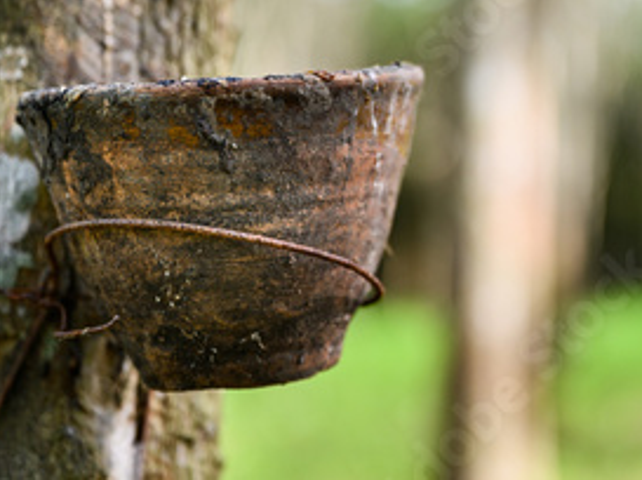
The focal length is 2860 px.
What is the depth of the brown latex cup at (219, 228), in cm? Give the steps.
Edges: (15, 120), (415, 120)
Actual size ≈ 11.8 cm
Size in the image = 415 − 15 = 400 px
Distance from the camera = focal length × actual size / size in the image = 2860 × 11.8 / 400 = 84.4 cm
